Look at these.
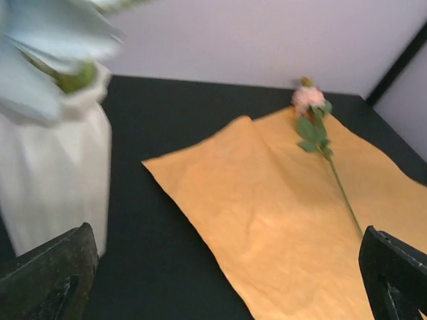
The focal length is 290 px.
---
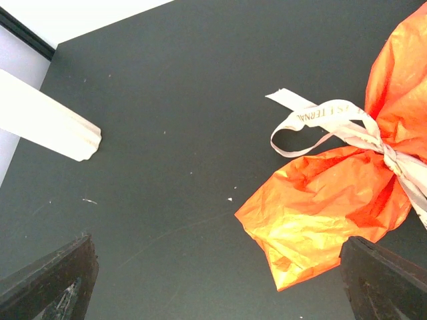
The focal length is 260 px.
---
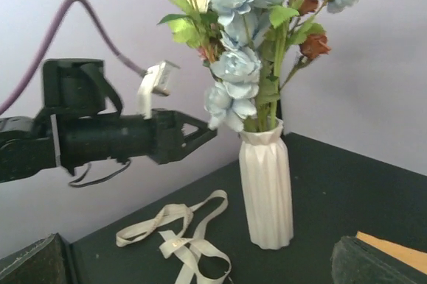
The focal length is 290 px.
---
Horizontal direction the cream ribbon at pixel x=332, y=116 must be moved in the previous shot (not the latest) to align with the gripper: left.
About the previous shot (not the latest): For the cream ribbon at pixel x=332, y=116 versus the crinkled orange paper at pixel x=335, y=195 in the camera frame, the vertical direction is up.
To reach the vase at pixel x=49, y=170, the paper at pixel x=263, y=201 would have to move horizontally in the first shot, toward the left.
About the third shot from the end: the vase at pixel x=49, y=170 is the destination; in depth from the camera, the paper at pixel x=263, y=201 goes closer
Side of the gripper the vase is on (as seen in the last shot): right
